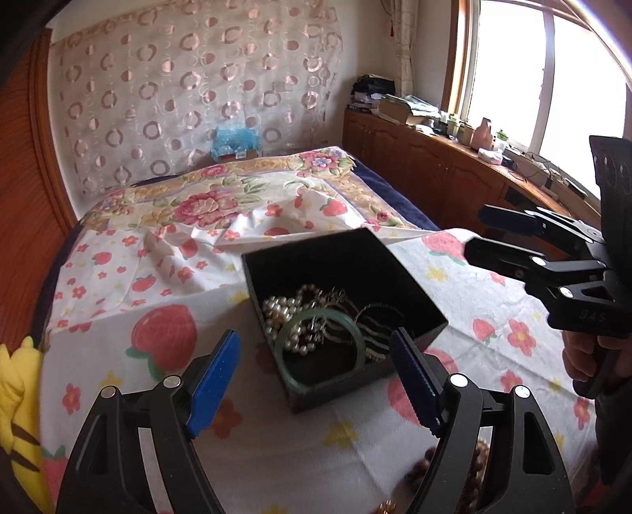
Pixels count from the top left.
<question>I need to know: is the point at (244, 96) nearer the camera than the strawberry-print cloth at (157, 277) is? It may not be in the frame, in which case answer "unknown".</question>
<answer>nope</answer>
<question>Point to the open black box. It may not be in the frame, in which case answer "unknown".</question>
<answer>(395, 277)</answer>
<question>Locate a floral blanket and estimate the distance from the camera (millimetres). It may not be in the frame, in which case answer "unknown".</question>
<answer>(205, 206), 885 mm</answer>
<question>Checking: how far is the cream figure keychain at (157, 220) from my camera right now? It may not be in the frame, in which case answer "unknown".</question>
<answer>unknown</answer>
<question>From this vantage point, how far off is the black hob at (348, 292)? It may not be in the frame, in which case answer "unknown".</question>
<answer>unknown</answer>
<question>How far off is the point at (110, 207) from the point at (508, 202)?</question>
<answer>1935 mm</answer>
